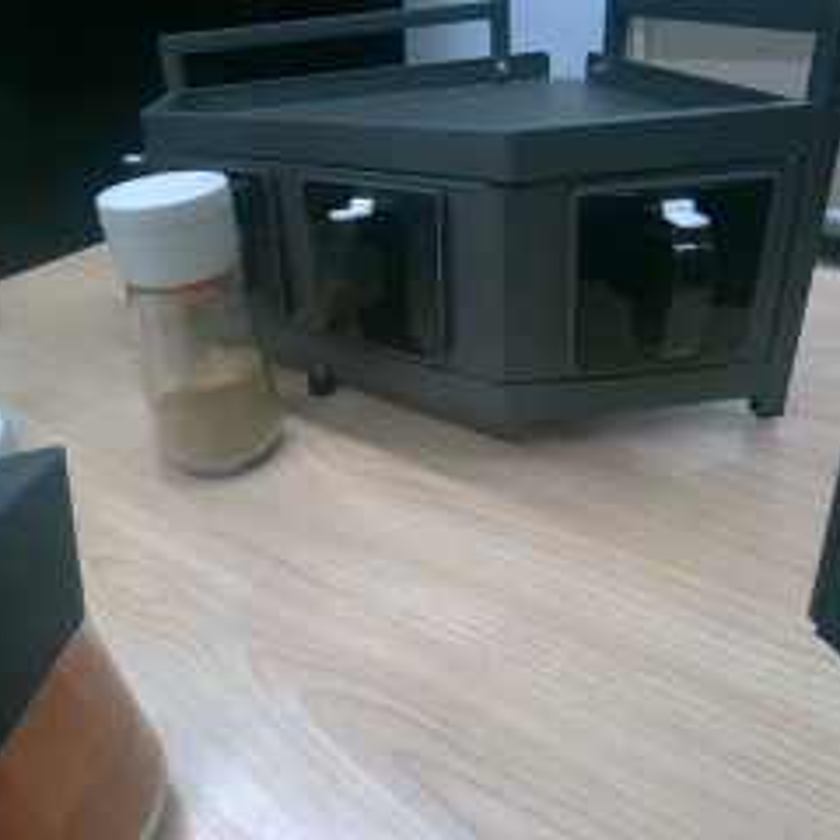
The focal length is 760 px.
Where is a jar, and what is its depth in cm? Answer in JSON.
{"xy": [169, 211], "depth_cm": 32.0}
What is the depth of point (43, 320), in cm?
61.3
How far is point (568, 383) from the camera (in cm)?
36.0
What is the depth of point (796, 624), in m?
0.272
